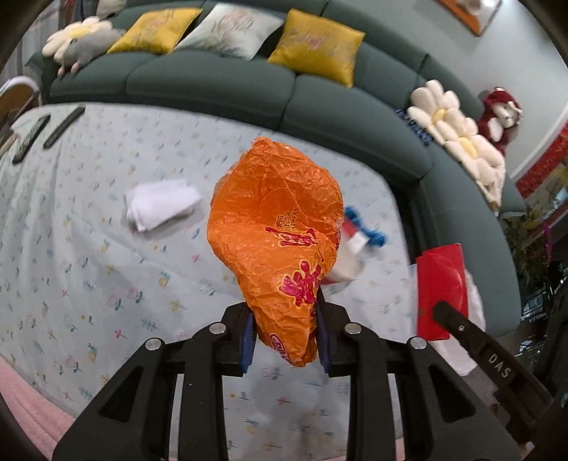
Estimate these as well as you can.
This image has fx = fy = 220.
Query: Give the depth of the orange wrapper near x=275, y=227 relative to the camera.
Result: 0.121 metres.
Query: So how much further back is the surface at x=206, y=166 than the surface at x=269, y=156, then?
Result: 0.211 metres.
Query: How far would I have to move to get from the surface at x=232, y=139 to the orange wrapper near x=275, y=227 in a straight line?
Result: 0.327 metres.
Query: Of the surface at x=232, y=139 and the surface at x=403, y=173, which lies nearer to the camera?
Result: The surface at x=232, y=139.
